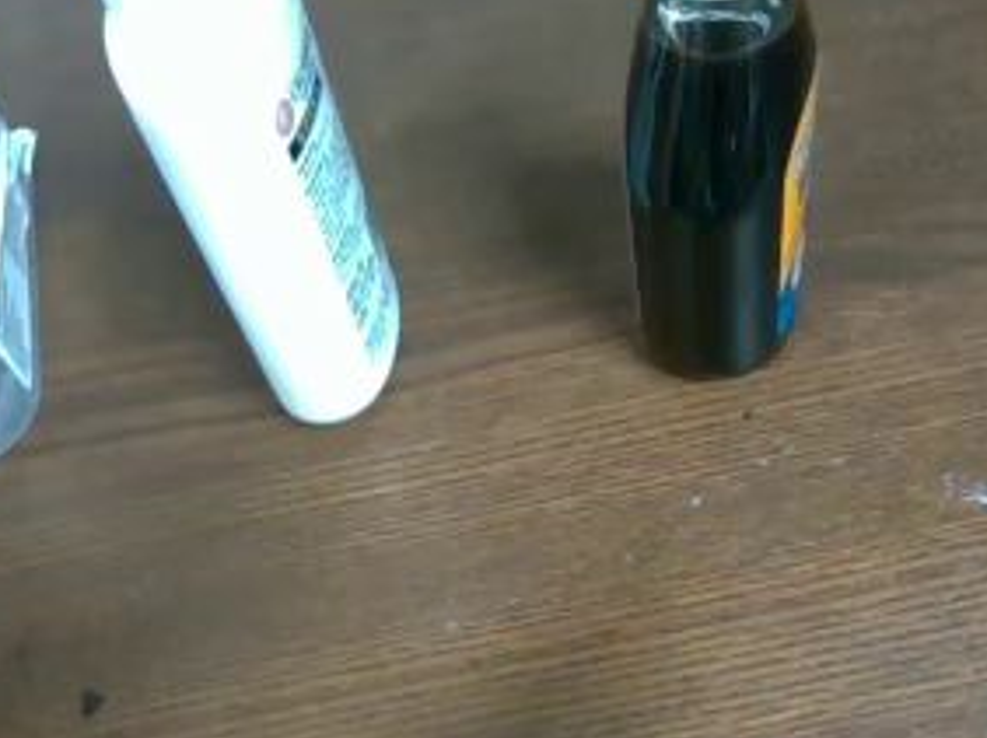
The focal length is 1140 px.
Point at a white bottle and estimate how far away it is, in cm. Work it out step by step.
Pixel: (208, 36)
Edges: (141, 128), (321, 70)
Span in the image = √((321 - 141)² + (128 - 70)²) = 189 px
Real span ≈ 3.3 cm
Distance from the camera = focal length × real span / span in the image = 1140 × 3.3 / 189 = 19.9 cm
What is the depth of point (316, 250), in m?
0.219
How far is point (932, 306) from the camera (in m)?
0.256
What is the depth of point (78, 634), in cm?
23.2
